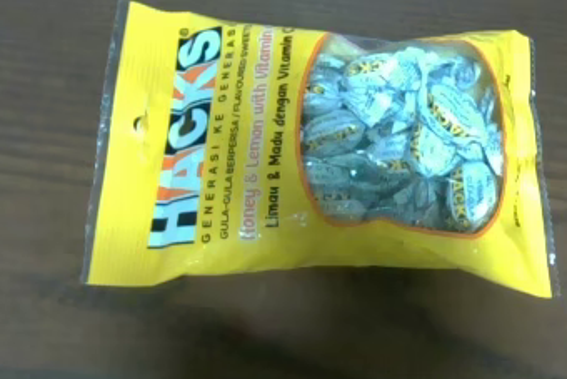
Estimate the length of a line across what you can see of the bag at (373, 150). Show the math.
True span ≈ 16.6 cm
Endpoints: (99, 143), (539, 155)
Span in pixels = √((539 − 99)² + (155 − 143)²) = 440 px
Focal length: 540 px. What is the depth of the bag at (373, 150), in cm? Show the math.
Depth = focal length × true span / span in pixels = 540 × 16.6 / 440 = 20.4 cm
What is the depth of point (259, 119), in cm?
19.1
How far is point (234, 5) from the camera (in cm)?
24.7
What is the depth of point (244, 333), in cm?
19.7
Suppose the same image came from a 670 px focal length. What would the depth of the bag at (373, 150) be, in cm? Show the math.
Depth = focal length × true span / span in pixels = 670 × 16.6 / 440 = 25.3 cm
